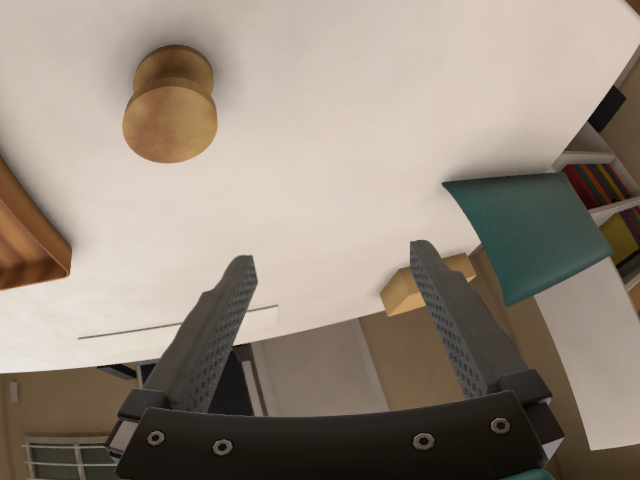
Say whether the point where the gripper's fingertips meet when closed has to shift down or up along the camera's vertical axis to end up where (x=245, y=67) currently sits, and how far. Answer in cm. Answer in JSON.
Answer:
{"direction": "up", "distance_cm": 13.1}

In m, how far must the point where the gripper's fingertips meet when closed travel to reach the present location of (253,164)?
0.157

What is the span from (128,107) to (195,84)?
38mm

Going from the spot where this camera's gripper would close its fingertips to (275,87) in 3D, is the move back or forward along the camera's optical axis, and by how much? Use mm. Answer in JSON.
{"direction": "forward", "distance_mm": 55}

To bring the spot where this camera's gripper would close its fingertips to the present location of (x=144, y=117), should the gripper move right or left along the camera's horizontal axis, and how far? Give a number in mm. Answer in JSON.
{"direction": "left", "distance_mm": 100}

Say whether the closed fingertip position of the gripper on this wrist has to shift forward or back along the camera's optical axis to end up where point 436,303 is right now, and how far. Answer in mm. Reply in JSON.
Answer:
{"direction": "back", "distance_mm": 50}

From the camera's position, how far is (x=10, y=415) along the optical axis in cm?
149.5

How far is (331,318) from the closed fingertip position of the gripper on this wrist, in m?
0.671

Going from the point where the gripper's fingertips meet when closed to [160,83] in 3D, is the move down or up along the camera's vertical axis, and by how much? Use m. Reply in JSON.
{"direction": "up", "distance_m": 0.093}

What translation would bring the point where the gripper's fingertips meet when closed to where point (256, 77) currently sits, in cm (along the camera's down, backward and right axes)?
(-12.7, -4.2, -5.1)

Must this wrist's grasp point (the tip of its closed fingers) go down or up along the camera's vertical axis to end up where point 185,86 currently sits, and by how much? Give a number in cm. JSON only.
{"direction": "up", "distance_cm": 9.1}

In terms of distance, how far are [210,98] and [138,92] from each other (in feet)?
0.134

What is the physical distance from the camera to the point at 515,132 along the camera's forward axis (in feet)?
1.139

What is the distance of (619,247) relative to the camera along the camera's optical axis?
3.098ft

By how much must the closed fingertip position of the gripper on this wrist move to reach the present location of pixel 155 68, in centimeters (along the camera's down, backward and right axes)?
(-11.9, 0.1, -10.9)

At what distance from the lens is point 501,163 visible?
402 mm

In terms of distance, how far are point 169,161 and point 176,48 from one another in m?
0.073

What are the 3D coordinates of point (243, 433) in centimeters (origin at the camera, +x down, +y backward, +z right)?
(3.7, -5.4, -1.5)

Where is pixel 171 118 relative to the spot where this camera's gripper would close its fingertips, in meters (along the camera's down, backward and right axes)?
(-0.078, 0.011, -0.087)

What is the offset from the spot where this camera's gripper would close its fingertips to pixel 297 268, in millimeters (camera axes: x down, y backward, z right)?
(32, -331, -41)
